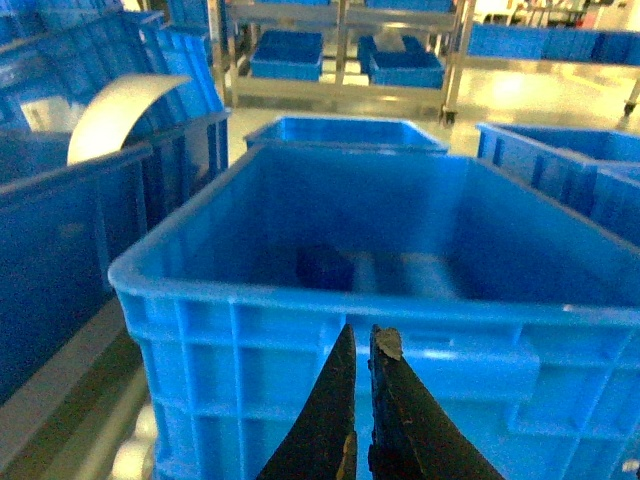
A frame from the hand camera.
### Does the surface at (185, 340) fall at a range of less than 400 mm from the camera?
yes

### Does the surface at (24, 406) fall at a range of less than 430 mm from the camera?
yes

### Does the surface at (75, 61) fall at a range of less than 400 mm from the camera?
no

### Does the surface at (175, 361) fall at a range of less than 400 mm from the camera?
yes

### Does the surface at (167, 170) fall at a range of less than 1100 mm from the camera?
yes

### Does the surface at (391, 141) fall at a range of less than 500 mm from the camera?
no

